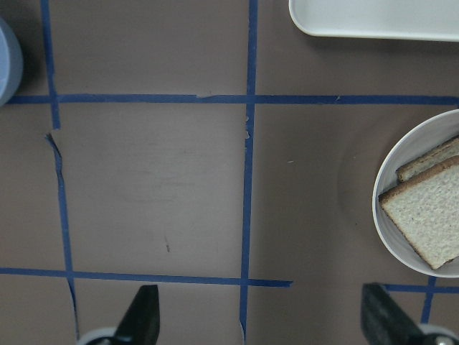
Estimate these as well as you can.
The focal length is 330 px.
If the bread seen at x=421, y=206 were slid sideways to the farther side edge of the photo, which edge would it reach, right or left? left
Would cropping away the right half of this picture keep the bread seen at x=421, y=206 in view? no
